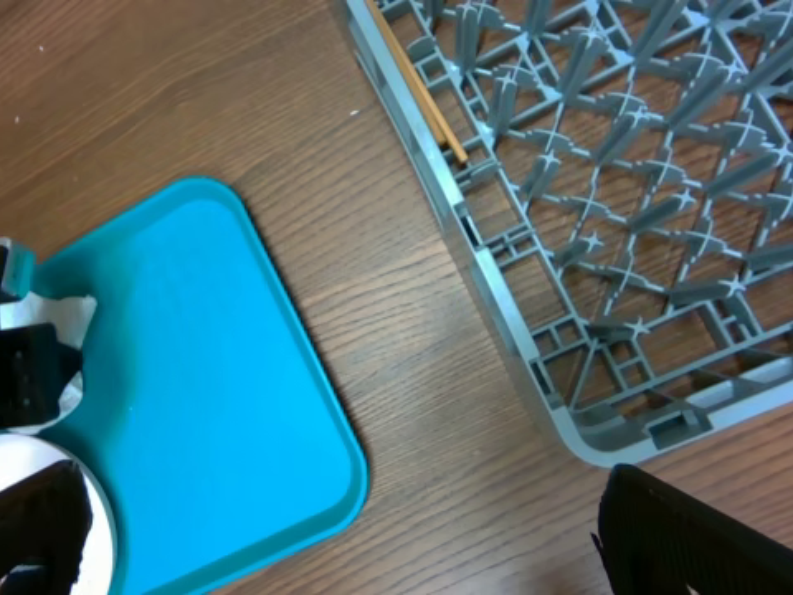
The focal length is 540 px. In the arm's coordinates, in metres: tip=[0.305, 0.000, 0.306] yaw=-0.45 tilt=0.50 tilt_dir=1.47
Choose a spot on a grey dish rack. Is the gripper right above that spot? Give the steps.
Grey dish rack: at (740, 311)
Spot straight below the gripper: (422, 358)
Gap right in the picture ~ 0.207 m
Gap up in the picture ~ 0.036 m
Picture right, in the arm's axes = (cos(yaw), sin(yaw)) = (cos(-0.45), sin(-0.45)) = (0.900, -0.435)
Picture up, in the arm's axes = (-sin(yaw), cos(yaw)) = (0.435, 0.900)
Move = gap right * picture right + gap up * picture up = 0.207 * (0.900, -0.435) + 0.036 * (0.435, 0.900) = (0.202, -0.058) m
Goal = tip + move = (0.305, 0.000) + (0.202, -0.058) = (0.507, -0.058) m
Length of the move = sqrt(0.202**2 + (-0.058)**2) = 0.210 m
Lined up (within 0.02 m)? 0.210 >= 0.02, so no
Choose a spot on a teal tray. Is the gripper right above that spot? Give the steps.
Teal tray: at (208, 435)
Spot straight below the gripper: (422, 358)
Gap right in the picture ~ -0.173 m
Gap up in the picture ~ -0.065 m
Picture right, in the arm's axes = (cos(yaw), sin(yaw)) = (cos(-0.45), sin(-0.45)) = (0.900, -0.435)
Picture up, in the arm's axes = (-sin(yaw), cos(yaw)) = (0.435, 0.900)
Move = gap right * picture right + gap up * picture up = -0.173 * (0.900, -0.435) + (-0.065) * (0.435, 0.900) = (-0.184, 0.017) m
Goal = tip + move = (0.305, 0.000) + (-0.184, 0.017) = (0.121, 0.017) m
Length of the move = sqrt((-0.184)**2 + 0.017**2) = 0.185 m
Lined up (within 0.02 m)? 0.185 >= 0.02, so no
